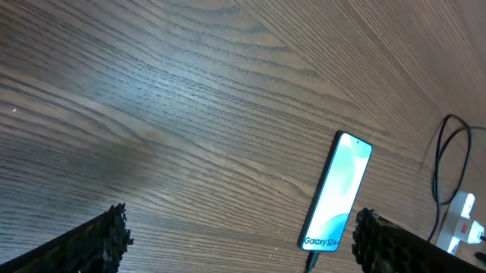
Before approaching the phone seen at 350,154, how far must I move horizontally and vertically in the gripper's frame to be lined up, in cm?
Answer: 13.7 to the right, then 8.6 down
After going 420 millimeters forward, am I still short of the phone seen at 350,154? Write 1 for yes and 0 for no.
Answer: 0
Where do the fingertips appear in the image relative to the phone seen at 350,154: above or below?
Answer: below
